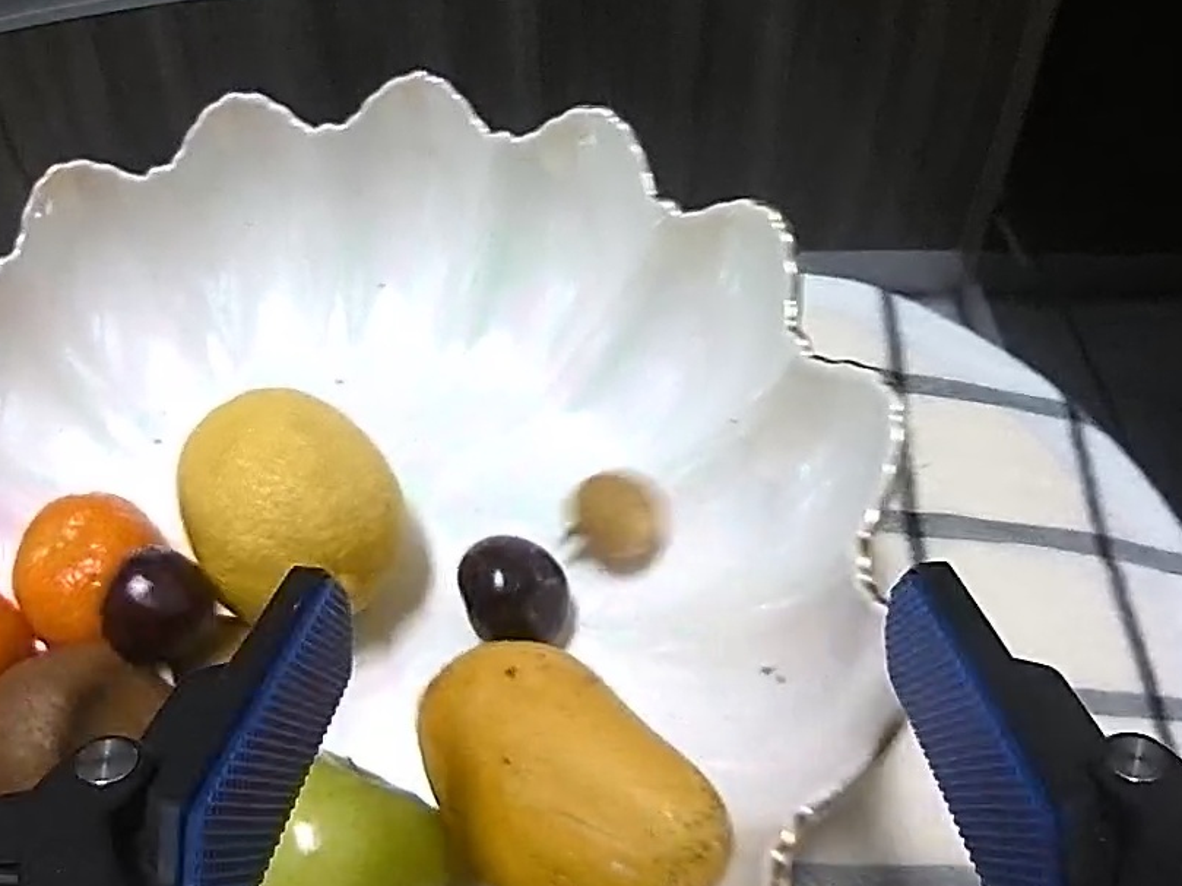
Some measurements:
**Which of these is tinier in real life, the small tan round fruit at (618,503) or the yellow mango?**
the small tan round fruit

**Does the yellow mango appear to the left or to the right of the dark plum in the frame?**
right

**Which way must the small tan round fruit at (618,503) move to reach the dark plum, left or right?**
left

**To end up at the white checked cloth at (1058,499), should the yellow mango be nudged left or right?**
right

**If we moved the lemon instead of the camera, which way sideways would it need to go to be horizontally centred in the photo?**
right

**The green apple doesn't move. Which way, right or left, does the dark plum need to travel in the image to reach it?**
right

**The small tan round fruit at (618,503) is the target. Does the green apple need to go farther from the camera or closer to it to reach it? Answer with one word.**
farther

